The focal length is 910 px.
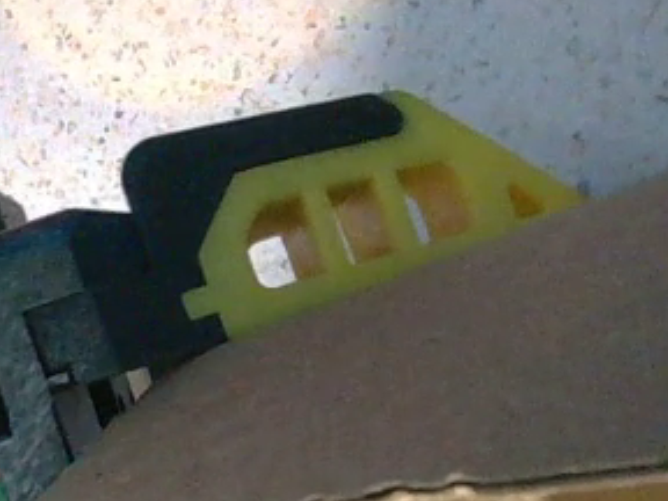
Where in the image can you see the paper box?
(622, 339)

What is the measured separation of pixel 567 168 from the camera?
231 mm

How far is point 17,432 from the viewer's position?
0.354ft

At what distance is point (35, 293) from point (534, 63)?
15.9 cm

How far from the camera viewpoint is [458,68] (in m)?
0.245

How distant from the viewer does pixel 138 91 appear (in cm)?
31.0

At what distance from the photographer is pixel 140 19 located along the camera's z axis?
30.6 cm

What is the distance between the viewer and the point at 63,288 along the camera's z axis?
110 mm

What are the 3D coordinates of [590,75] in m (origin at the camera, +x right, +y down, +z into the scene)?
(0.060, -0.040, 0.226)

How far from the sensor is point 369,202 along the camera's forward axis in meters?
0.134

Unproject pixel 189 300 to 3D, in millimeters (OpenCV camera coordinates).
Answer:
(-19, 7, 118)

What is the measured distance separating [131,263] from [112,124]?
0.699 ft

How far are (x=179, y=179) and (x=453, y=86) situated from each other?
0.136 m

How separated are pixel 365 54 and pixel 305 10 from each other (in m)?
0.024

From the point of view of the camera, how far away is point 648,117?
0.219 m
